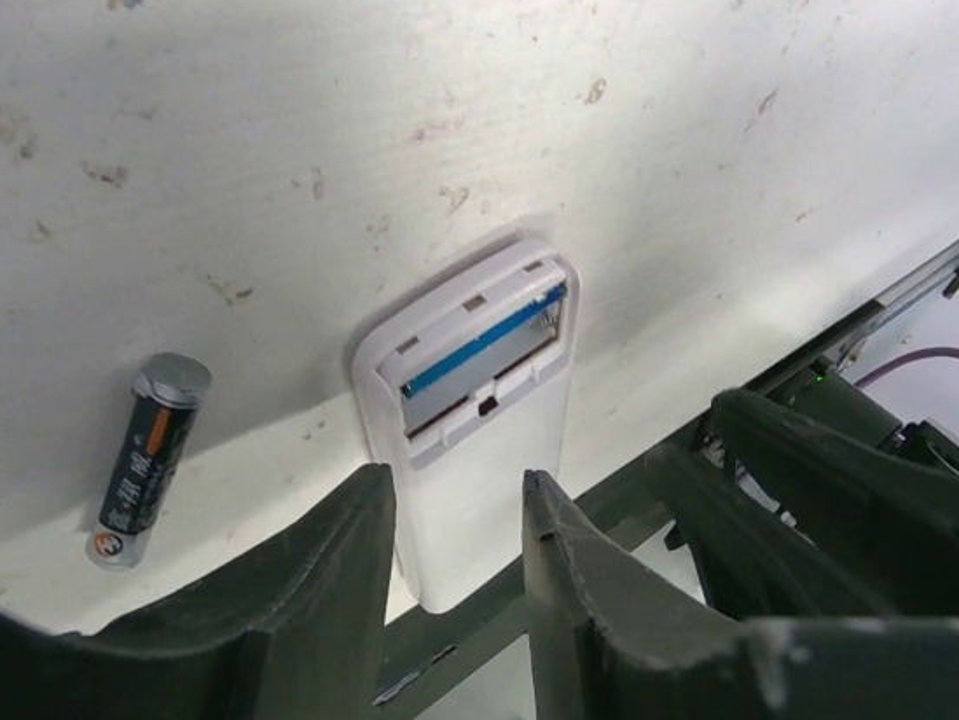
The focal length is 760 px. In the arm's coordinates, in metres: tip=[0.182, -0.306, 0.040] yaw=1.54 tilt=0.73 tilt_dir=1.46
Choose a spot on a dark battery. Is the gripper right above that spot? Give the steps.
Dark battery: at (170, 385)
Where the gripper would land: (401, 422)
Gap right in the image: about -0.036 m
Gap up in the image: about 0.037 m
Image right, in the arm's axes = (cos(yaw), sin(yaw)) = (cos(1.54), sin(1.54)) = (0.031, 1.000)
Image up, in the arm's axes = (-sin(yaw), cos(yaw)) = (-1.000, 0.031)
Move = gap right * image right + gap up * image up = -0.036 * (0.031, 1.000) + 0.037 * (-1.000, 0.031) = (-0.038, -0.035) m
New position = tip + move = (0.182, -0.306) + (-0.038, -0.035) = (0.144, -0.341) m
Length of the move = sqrt((-0.038)^2 + (-0.035)^2) = 0.052 m
Lined up (within 0.02 m)? 0.052 >= 0.02, so no
